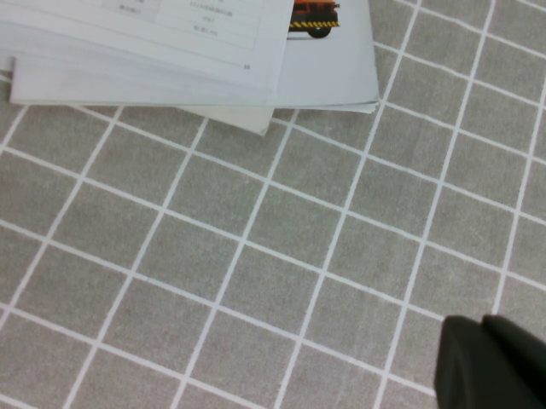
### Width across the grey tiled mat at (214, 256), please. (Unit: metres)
0.044

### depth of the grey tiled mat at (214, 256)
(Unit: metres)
0.290

